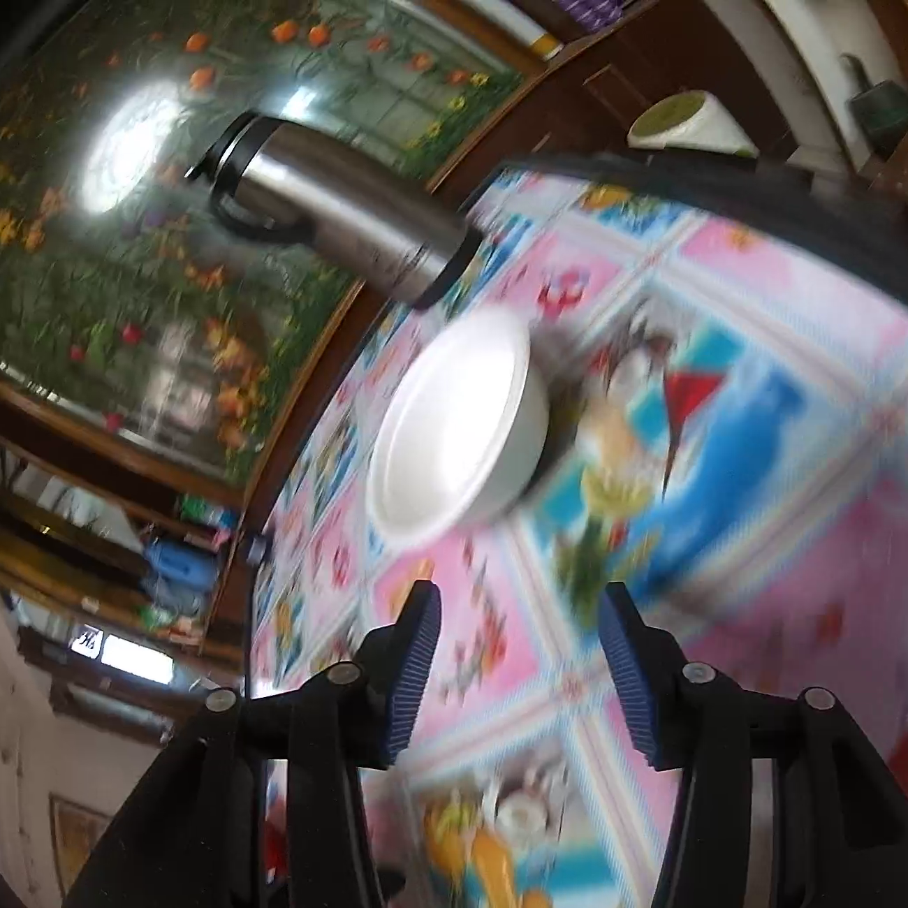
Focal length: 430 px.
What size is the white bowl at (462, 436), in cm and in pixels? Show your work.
True size ≈ 11.4 cm
Edges: (415, 547), (513, 315)
Apparent size = √((513 − 415)² + (547 − 315)²) = 252 px
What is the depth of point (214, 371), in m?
1.137
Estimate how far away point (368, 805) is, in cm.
21.4
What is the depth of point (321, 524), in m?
0.447
